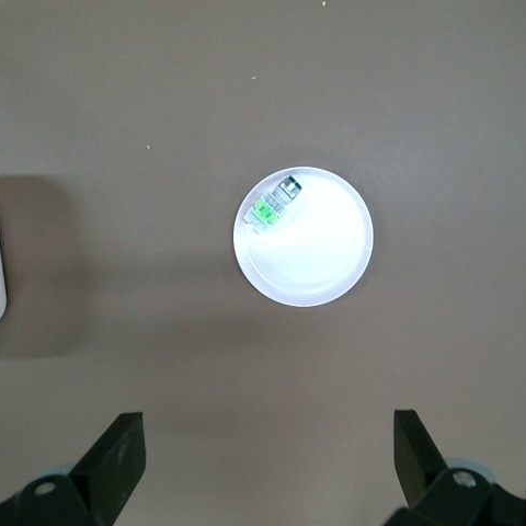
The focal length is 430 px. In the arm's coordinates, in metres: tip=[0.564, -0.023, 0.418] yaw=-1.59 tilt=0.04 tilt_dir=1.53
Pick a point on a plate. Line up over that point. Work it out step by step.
Plate: at (302, 263)
Going straight down, the gripper lands at: (300, 273)
Gap right in the picture ≈ 0.004 m
Gap up in the picture ≈ 0.013 m
Picture right, in the arm's axes = (cos(yaw), sin(yaw)) = (cos(-1.59), sin(-1.59)) = (-0.019, -1.000)
Picture up, in the arm's axes = (-sin(yaw), cos(yaw)) = (1.000, -0.019)
Move = gap right × picture right + gap up × picture up = 0.004 × (-0.019, -1.000) + 0.013 × (1.000, -0.019) = (0.013, -0.004) m
Target = tip + move = (0.564, -0.023) + (0.013, -0.004) = (0.577, -0.027) m
Distance to move = √(0.013² + (-0.004)²) = 0.014 m
Already lined up (within 0.02 m)? 0.014 < 0.02, so yes
